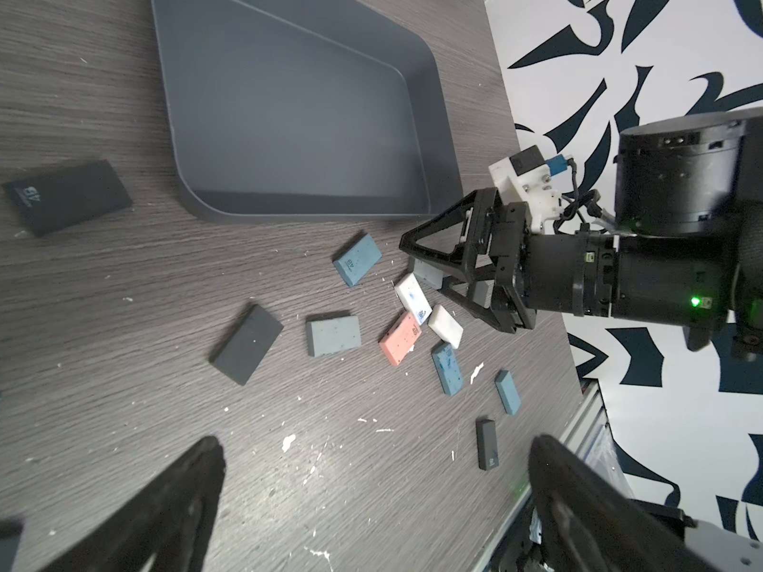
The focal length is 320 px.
In a mirror-image copy of this photo, is the black eraser seen at (58, 199) to the left or right of the salmon eraser seen at (405, 332)?
=> right
Is the list [the black eraser seen at (58, 199), the salmon eraser seen at (405, 332)] already sorted by image x from smallest to largest, with x growing rightward?
=> yes
If the gripper traveled in a straight line from the camera to each object, which trip would be shorter, the salmon eraser seen at (405, 332) or the black eraser seen at (58, 199)?
=> the black eraser
If a robot cleared objects in order of distance from the camera, nearest first, would the black eraser seen at (58, 199) be cleared before the blue eraser seen at (363, 255)?
=> yes
